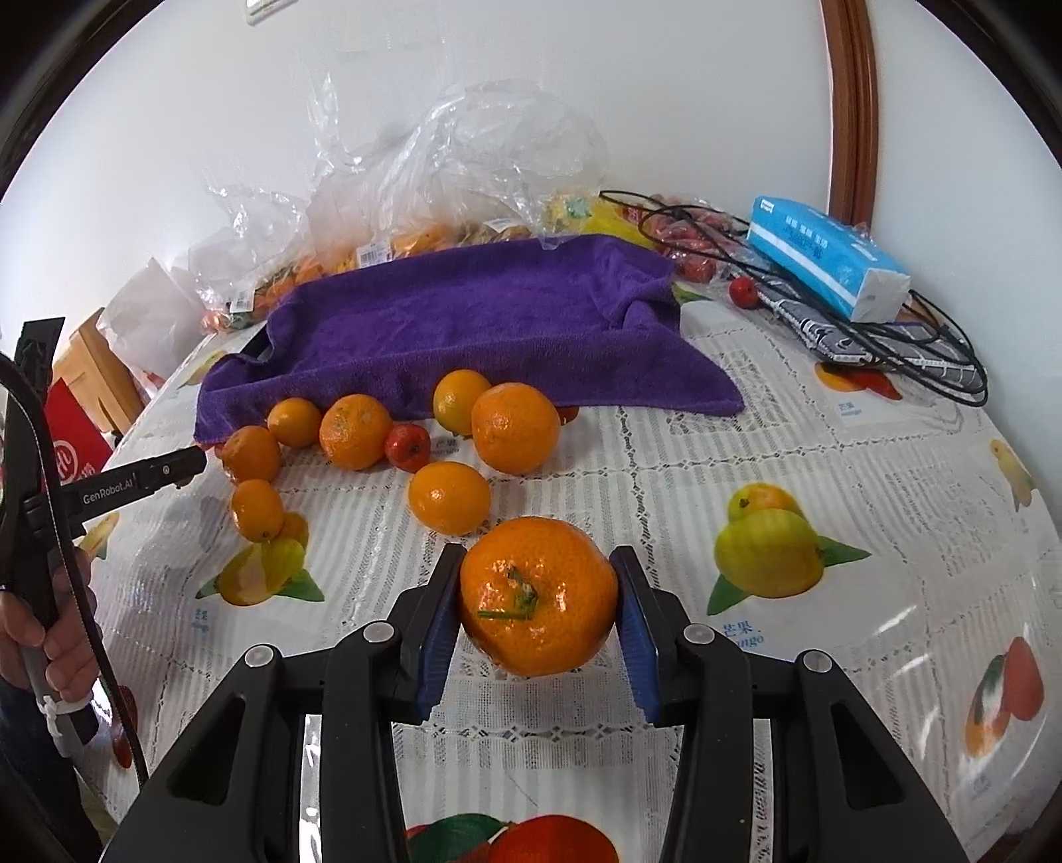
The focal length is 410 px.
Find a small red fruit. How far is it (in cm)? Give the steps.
Location: (407, 447)
Edge pixels: (407, 423), (407, 470)
Size in pixels = 470 - 423 = 47 px
Physical size ~ 2.4 cm
Distance = focal length * physical size / size in pixels = 410 * 2.4 / 47 = 20.9 cm
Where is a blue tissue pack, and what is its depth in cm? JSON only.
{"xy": [861, 280], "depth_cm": 22.5}
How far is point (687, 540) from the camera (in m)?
0.16
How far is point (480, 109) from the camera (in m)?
0.28
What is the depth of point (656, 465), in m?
0.19
